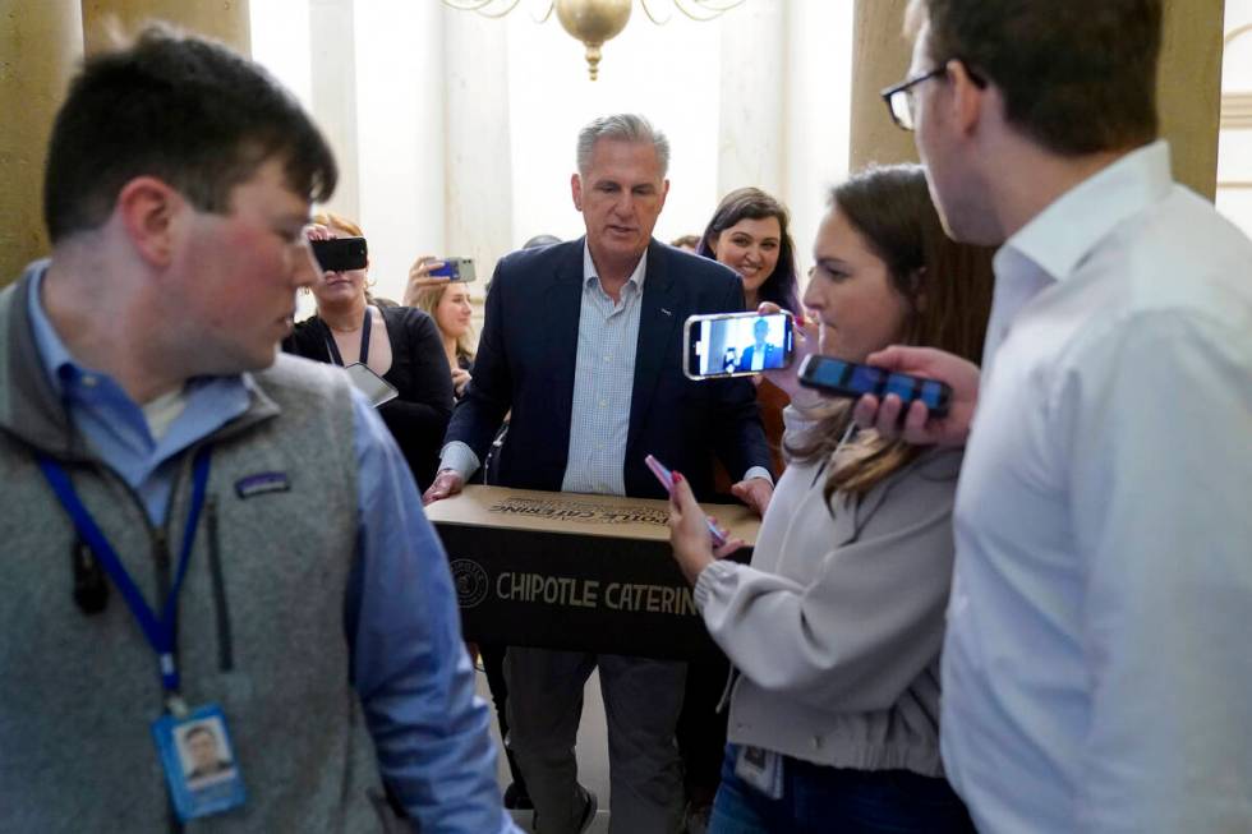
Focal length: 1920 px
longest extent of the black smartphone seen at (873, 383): 0.15 meters
